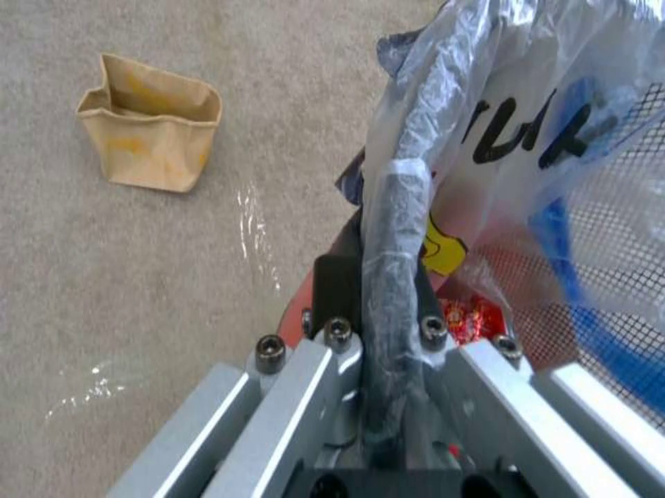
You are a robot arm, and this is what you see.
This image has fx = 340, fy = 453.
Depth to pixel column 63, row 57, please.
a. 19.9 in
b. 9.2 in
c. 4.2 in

a. 19.9 in

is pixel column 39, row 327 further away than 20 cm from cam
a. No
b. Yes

b. Yes

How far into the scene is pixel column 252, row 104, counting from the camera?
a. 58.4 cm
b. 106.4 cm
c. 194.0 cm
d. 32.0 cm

a. 58.4 cm

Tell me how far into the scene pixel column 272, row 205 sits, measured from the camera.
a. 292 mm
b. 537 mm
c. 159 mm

b. 537 mm

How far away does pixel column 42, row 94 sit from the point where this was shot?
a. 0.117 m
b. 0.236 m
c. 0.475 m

c. 0.475 m

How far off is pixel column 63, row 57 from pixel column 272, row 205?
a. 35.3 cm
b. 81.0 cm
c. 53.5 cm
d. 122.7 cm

a. 35.3 cm

